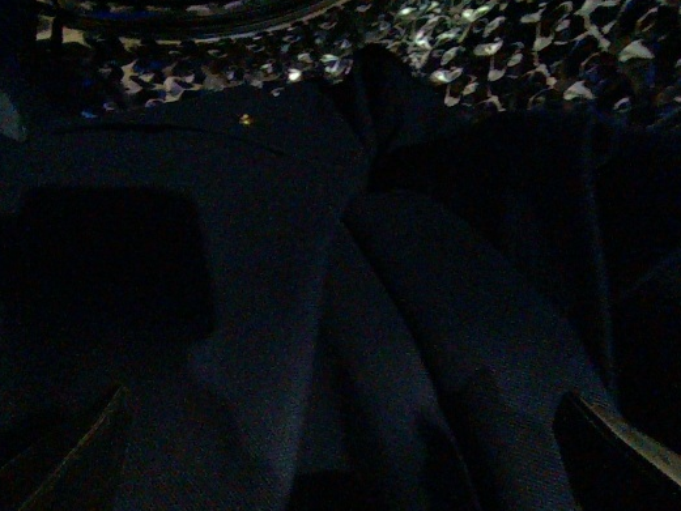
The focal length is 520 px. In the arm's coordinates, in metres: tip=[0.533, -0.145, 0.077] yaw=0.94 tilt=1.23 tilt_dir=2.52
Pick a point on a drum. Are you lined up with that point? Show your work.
Drum: at (462, 39)
Going straight down, the gripper lands at: (335, 460)
Gap right in the picture ≈ 0.112 m
Gap up in the picture ≈ 0.348 m
Picture right, in the arm's axes = (cos(yaw), sin(yaw)) = (cos(0.94), sin(0.94)) = (0.590, 0.808)
Picture up, in the arm's axes = (-sin(yaw), cos(yaw)) = (-0.808, 0.590)
Move = gap right × picture right + gap up × picture up = 0.112 × (0.590, 0.808) + 0.348 × (-0.808, 0.590) = (-0.215, 0.296) m
Goal = tip + move = (0.533, -0.145) + (-0.215, 0.296) = (0.318, 0.151) m
Distance to move = √((-0.215)² + 0.296²) = 0.366 m
Lined up (within 0.02 m)? 0.366 ≥ 0.02, so no
